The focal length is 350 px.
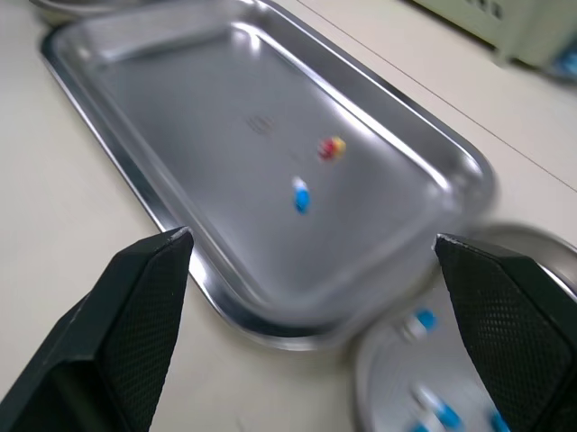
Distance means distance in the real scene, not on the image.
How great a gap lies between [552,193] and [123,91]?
0.33 meters

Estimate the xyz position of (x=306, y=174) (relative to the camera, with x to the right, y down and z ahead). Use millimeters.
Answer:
(12, -30, 239)

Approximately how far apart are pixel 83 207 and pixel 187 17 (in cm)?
20.4

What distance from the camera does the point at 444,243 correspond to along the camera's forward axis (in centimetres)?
10.0

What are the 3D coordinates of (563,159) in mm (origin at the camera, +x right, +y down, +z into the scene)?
(226, -49, 286)

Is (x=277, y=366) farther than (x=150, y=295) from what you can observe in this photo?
Yes

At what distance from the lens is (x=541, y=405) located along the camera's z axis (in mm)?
61

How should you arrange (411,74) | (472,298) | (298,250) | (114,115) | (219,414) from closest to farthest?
(472,298) < (219,414) < (298,250) < (114,115) < (411,74)

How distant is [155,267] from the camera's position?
0.07 metres

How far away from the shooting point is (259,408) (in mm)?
153

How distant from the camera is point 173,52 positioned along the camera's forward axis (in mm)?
300

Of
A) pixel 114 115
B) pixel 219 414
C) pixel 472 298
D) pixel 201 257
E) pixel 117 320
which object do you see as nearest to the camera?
pixel 117 320

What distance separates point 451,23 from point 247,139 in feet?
1.05

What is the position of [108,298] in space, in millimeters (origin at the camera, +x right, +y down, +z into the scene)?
(-32, 14, 63)

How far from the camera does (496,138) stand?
0.29 metres

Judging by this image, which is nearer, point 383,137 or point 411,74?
point 383,137

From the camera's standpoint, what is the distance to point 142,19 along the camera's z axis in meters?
0.29

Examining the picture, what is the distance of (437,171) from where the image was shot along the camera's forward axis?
25.0cm

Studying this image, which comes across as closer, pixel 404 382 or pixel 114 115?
pixel 404 382

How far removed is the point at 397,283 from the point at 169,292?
0.12 m

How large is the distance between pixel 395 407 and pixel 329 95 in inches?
9.17

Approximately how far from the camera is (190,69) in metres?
0.29
